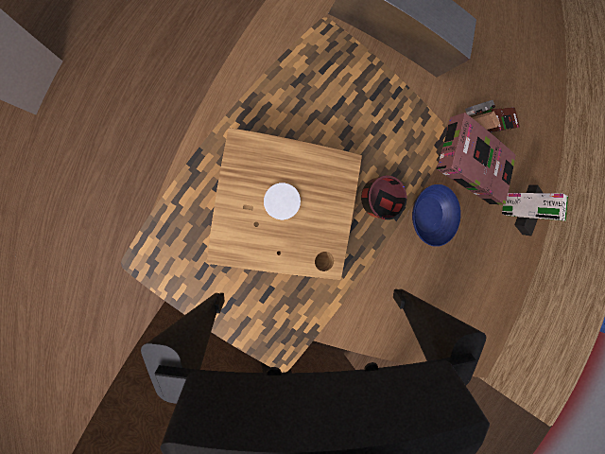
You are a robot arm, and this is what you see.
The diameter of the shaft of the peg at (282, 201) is 4.8 cm.
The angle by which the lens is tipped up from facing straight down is 13 deg.
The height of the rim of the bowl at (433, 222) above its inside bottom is 2.8 cm.
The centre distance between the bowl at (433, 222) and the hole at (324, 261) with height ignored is 22.6 cm.
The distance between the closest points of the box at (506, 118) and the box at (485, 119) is 3.1 cm.
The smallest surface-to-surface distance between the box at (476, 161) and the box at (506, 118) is 3.0 cm.
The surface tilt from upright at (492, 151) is 90 deg.
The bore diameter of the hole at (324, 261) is 2.8 cm.
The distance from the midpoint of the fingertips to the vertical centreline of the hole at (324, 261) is 8.0 cm.
